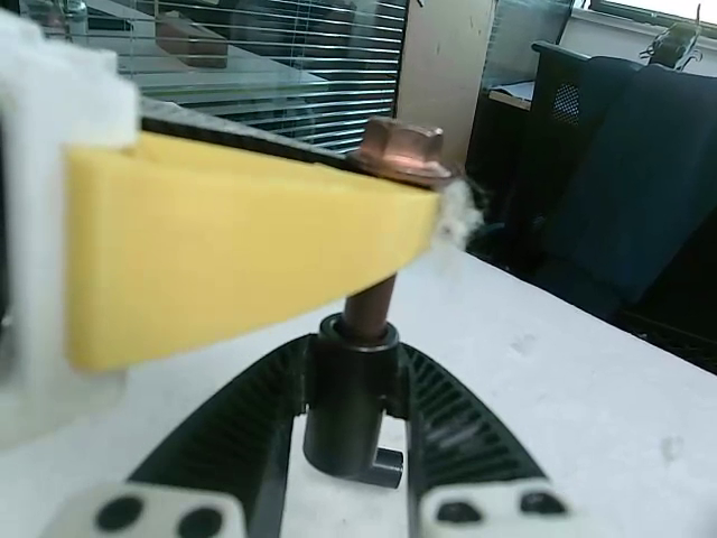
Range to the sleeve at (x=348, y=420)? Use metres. About 0.122 m.
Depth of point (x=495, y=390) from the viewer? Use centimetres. I'd say 34.1 cm.
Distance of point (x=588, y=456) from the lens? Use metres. About 0.305 m.
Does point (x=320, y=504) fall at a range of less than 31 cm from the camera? Yes.
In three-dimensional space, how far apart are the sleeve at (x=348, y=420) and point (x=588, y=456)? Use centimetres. Close to 24.0 cm.
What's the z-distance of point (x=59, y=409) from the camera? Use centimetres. Close to 6.4 cm.
